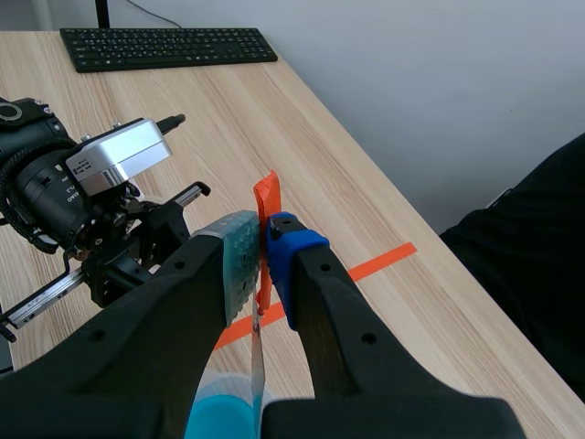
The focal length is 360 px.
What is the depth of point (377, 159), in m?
1.079
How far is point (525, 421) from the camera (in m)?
0.457
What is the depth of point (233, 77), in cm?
73.2
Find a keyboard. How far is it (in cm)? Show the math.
Location: (164, 46)
Edge pixels: (67, 50), (272, 50)
Apparent size = 272 - 67 = 205 px
Physical size ~ 40.8 cm
Distance = focal length * physical size / apparent size = 360 * 40.8 / 205 = 71.6 cm
